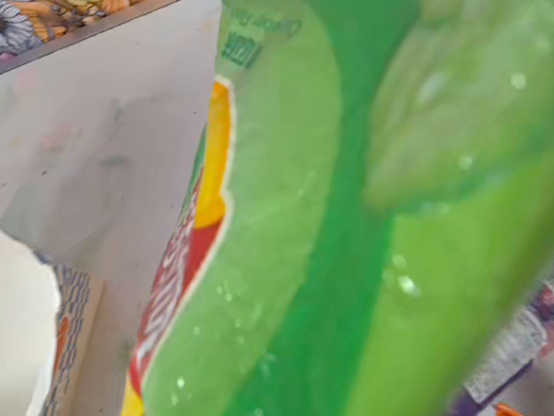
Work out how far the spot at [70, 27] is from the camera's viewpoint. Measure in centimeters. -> 75.6 cm or so.
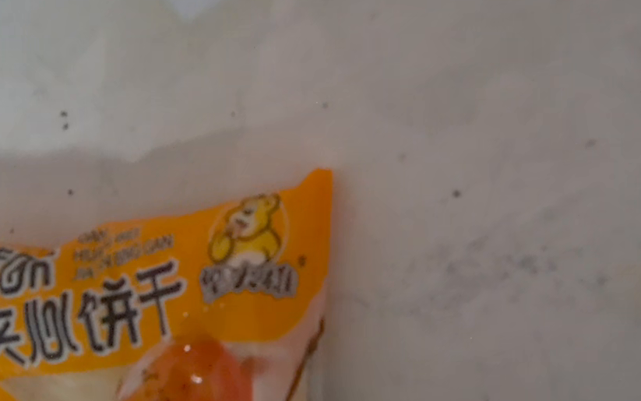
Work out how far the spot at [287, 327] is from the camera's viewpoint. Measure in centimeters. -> 7.7 cm or so.
